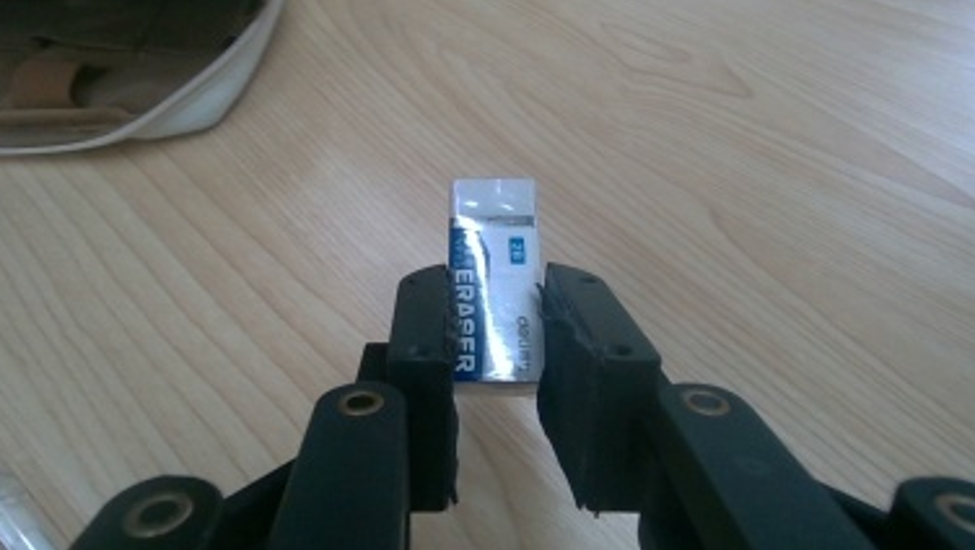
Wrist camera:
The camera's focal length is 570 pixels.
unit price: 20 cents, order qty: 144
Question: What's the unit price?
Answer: 20 cents

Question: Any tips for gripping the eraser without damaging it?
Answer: Hold it by its sides with light, even pressure so it doesn't get squashed or its wrapper torn.

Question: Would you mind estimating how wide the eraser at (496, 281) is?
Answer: about 15 mm

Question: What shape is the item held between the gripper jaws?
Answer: Rectangular block

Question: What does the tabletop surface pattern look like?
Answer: It has a light wood grain with streaky, curving lines.

